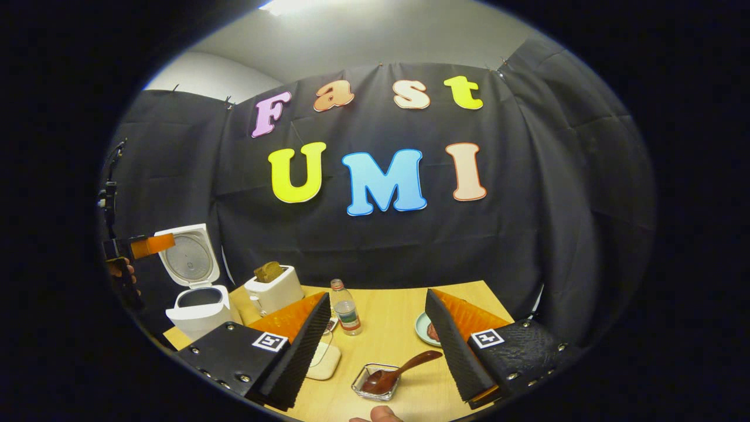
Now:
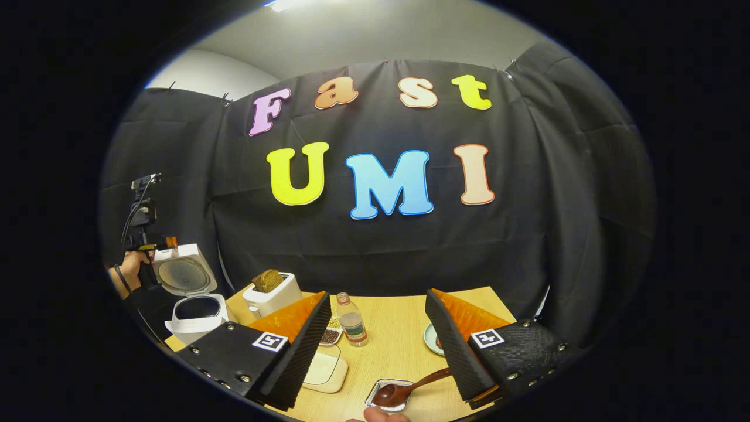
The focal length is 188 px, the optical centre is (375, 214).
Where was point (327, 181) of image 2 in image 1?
[324, 180]
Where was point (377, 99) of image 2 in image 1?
[372, 101]
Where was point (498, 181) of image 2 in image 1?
[489, 178]
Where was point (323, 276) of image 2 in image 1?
[321, 270]
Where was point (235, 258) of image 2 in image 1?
[237, 254]
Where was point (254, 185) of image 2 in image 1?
[256, 184]
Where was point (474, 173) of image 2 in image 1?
[466, 171]
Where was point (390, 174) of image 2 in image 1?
[385, 172]
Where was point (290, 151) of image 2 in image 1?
[290, 151]
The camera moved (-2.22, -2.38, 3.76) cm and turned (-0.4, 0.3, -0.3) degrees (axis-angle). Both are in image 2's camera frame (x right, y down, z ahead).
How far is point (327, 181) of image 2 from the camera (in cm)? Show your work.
Match in image 1: (324, 180)
Lens distortion: small
Corrected for the turn = (324, 180) rotated by (0.4, -0.3, 0.3) degrees = (323, 178)
Parallax in x = 323 − 327 = -4 px, too small to triangulate
Estimated depth ≈ 73.2 cm
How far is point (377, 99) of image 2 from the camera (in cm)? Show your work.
Match in image 1: (372, 101)
Lens distortion: too large to triangulate
Estimated depth ≈ 68.9 cm
